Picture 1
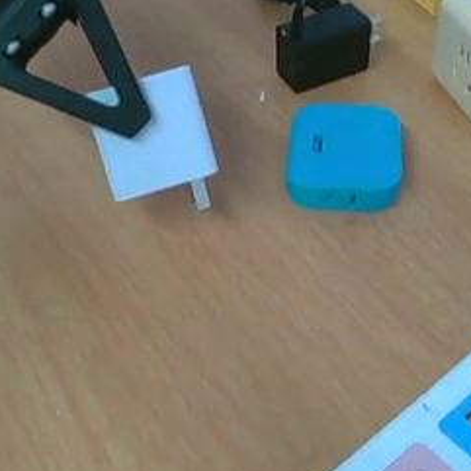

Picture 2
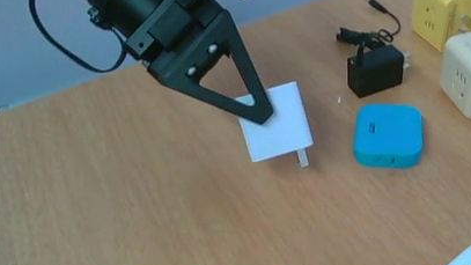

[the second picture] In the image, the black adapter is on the right.
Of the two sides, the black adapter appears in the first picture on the right.
